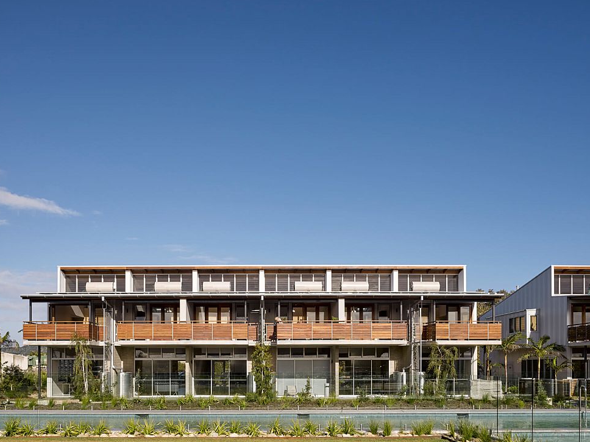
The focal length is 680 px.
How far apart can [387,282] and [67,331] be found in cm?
1821

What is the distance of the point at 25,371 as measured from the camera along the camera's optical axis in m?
47.4

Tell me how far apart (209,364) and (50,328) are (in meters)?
8.71

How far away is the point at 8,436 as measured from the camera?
2063 centimetres

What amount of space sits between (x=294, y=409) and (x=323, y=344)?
8.25 m

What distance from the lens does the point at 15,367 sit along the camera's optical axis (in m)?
40.7

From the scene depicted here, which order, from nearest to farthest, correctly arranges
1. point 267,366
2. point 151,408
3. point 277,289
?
1. point 151,408
2. point 267,366
3. point 277,289

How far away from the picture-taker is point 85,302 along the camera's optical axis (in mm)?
37308

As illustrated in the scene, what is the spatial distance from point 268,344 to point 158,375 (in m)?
6.06

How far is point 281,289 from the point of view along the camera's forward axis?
39.9 meters

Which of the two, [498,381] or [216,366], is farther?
[216,366]

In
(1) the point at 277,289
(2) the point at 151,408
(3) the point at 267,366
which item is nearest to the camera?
(2) the point at 151,408

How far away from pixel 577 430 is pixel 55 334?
2537cm

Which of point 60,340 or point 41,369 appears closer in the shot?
point 60,340

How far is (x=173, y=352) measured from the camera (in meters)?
37.4

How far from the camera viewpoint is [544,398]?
105 ft

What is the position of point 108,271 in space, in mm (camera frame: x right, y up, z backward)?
(-11044, -3018, -39712)

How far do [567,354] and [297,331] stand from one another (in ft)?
54.6

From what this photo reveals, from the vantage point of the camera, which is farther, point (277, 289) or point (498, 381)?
point (277, 289)

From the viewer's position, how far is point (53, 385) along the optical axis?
35596 millimetres

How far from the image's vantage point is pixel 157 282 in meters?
39.2

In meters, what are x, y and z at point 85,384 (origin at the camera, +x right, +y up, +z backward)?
(-10.55, -8.23, -33.57)

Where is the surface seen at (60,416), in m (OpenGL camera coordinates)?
(-9.35, -7.80, -26.53)
